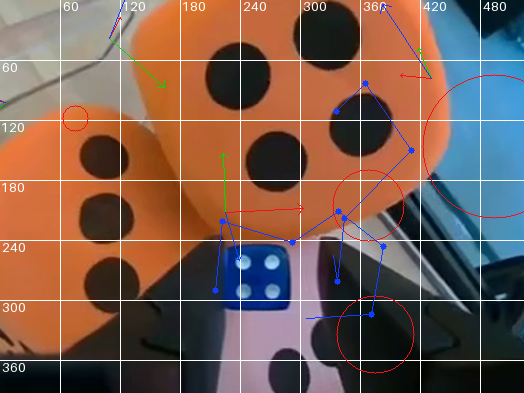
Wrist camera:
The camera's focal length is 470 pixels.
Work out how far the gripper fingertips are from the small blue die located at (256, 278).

About 10 millimeters.

